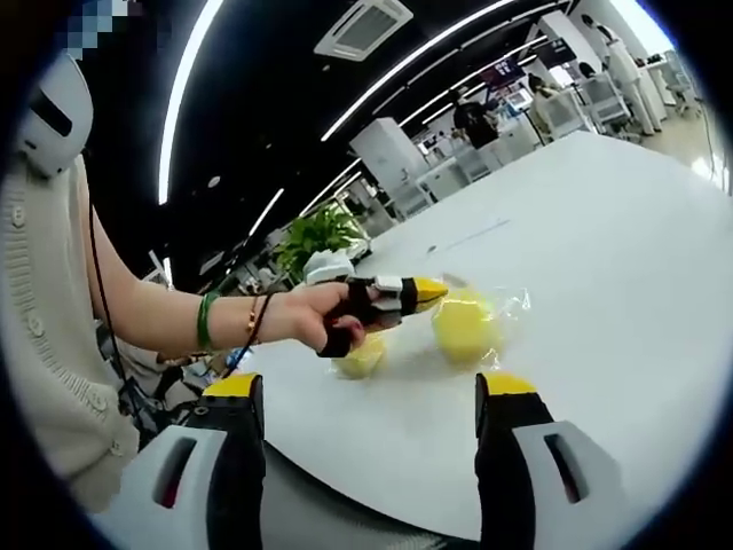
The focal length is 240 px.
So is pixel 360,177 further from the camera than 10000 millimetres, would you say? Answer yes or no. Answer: No.
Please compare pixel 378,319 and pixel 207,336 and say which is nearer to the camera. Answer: Pixel 207,336 is closer.
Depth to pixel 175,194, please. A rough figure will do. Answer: About 2514 millimetres.
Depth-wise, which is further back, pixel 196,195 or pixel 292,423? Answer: Pixel 196,195 is deeper.
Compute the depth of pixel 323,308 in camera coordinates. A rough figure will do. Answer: It's about 273 millimetres away.
